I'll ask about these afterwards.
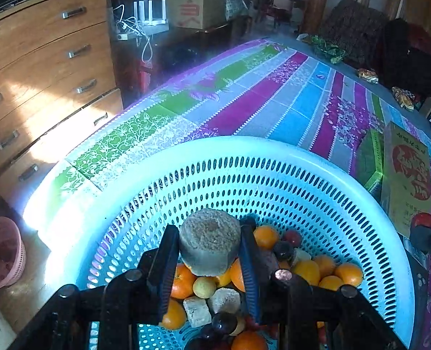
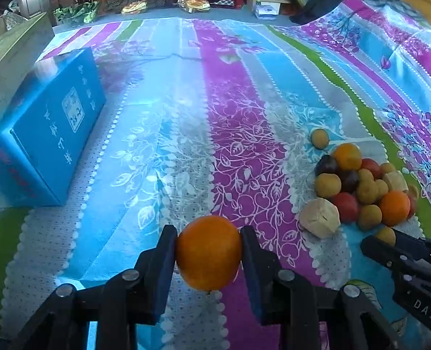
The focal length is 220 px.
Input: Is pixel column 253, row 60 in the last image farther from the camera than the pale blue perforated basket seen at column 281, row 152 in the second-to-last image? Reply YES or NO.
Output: YES
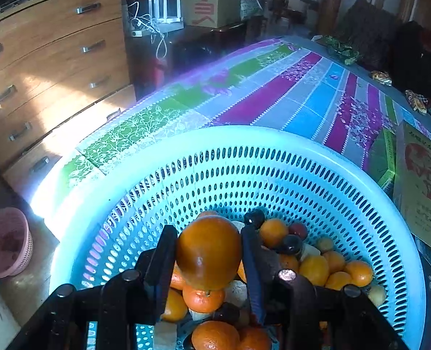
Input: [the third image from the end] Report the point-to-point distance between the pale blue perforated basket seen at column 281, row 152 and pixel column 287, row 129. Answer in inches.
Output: 9.3
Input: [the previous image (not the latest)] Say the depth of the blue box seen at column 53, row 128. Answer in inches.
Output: 5.5
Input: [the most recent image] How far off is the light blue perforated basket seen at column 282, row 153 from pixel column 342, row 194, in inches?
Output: 3.7
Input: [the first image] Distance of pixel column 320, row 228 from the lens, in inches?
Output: 10.8
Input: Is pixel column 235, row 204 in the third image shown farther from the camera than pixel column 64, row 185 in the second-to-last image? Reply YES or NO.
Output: YES
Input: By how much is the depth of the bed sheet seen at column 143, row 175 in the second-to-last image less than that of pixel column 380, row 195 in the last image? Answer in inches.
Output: 1.2
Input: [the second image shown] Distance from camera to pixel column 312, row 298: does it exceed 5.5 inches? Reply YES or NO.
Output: NO
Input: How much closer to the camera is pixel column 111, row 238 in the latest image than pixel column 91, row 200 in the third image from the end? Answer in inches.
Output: 4.3
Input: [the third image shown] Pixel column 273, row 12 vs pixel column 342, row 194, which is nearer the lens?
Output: pixel column 342, row 194
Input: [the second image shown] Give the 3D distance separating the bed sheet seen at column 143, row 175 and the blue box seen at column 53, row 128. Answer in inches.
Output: 3.5
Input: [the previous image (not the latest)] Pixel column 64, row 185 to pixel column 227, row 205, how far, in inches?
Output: 5.5
